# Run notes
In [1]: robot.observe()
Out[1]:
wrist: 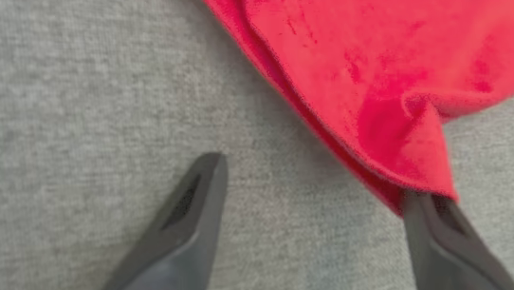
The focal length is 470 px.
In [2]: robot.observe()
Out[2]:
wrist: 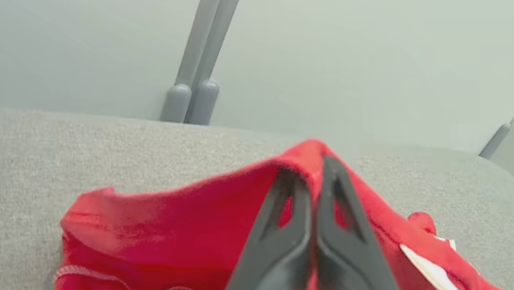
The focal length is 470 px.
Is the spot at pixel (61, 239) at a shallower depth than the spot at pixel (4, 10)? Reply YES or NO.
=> YES
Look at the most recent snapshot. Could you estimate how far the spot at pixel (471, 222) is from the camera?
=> The picture puts the spot at pixel (471, 222) at a depth of 513 millimeters.
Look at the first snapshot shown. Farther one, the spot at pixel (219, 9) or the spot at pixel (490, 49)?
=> Measured from the camera, the farther of the spot at pixel (219, 9) and the spot at pixel (490, 49) is the spot at pixel (490, 49).
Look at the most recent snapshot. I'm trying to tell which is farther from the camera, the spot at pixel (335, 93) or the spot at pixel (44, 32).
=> Depth comparison of the spot at pixel (335, 93) and the spot at pixel (44, 32): the farther is the spot at pixel (335, 93).
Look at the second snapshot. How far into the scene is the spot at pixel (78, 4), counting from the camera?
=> The spot at pixel (78, 4) appears at a camera distance of 609 millimeters.
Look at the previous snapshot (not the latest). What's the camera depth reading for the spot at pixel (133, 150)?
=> The distance from the camera to the spot at pixel (133, 150) comes out to 88 millimeters.
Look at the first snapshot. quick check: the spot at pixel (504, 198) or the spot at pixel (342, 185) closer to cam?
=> For the spot at pixel (504, 198) versus the spot at pixel (342, 185), closer to the camera is the spot at pixel (342, 185).
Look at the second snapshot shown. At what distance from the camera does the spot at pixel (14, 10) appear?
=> The picture puts the spot at pixel (14, 10) at a depth of 588 millimeters.
